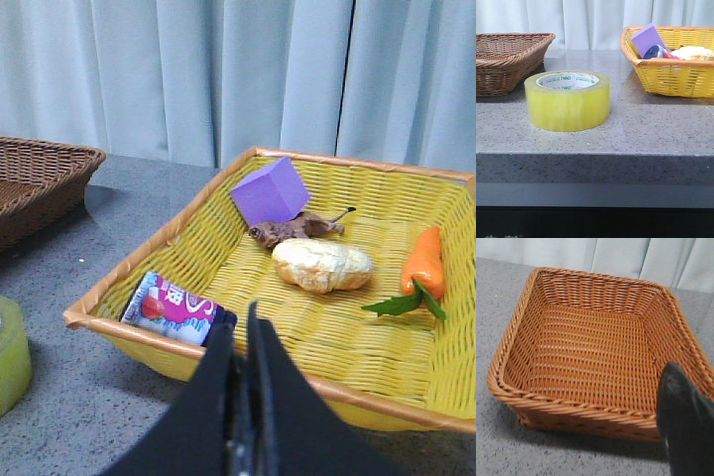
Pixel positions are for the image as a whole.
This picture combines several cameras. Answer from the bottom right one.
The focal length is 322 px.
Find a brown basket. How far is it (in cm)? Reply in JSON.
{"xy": [600, 357], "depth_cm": 45.4}
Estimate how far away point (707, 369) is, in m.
0.378
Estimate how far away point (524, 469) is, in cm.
30.1
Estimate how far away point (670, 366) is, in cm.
10.8
